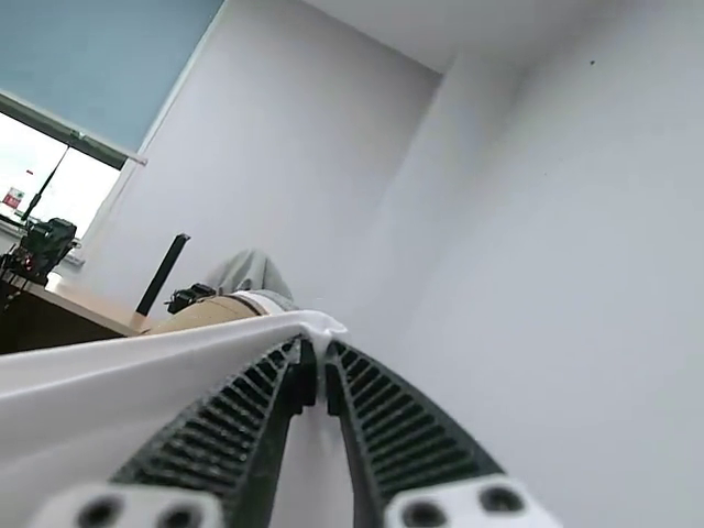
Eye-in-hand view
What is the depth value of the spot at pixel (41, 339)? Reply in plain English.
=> Roughly 3.8ft.
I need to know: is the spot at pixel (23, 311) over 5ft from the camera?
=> No.
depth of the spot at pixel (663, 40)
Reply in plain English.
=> Close to 4.6ft.
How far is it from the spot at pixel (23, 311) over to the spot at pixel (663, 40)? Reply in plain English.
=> That's roughly 5.9ft.
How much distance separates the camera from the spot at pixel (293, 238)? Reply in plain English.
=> It's roughly 7.6ft from the lens.
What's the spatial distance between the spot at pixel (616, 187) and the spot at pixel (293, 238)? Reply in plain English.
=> Close to 4.6ft.
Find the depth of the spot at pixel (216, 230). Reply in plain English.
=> The camera is 7.5ft from the spot at pixel (216, 230).
